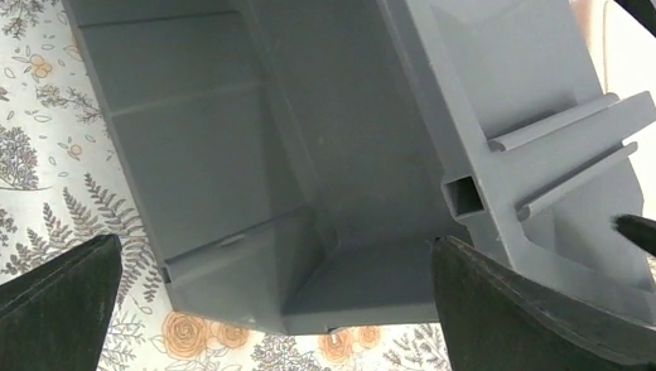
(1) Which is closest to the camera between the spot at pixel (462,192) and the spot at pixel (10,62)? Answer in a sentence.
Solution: Comparing how far the spot at pixel (462,192) and the spot at pixel (10,62) are from the camera, the nearer is the spot at pixel (462,192).
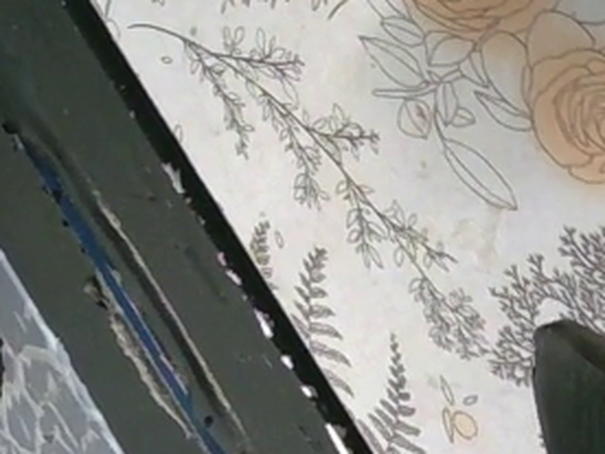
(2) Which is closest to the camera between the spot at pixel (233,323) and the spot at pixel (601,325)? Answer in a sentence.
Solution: Comparing how far the spot at pixel (233,323) and the spot at pixel (601,325) are from the camera, the nearer is the spot at pixel (601,325).
